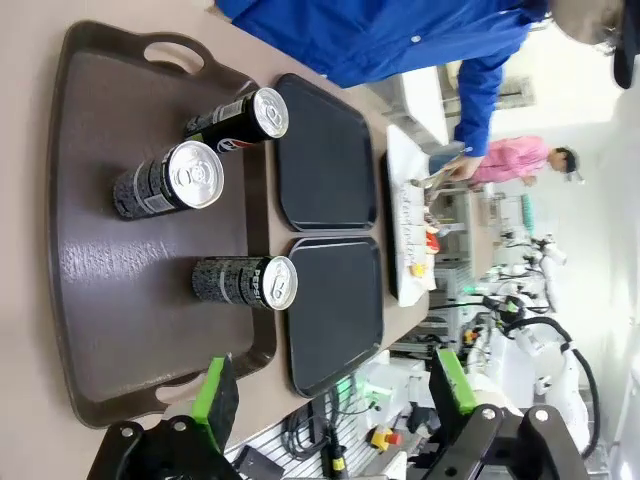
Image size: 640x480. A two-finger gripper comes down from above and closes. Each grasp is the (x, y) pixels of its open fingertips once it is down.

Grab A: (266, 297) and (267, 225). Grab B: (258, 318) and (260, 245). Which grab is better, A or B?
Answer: B

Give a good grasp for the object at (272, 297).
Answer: [[256, 317], [260, 246]]

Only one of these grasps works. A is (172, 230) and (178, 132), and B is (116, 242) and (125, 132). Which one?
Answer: A

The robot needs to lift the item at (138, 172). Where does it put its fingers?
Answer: [[165, 136], [188, 221]]

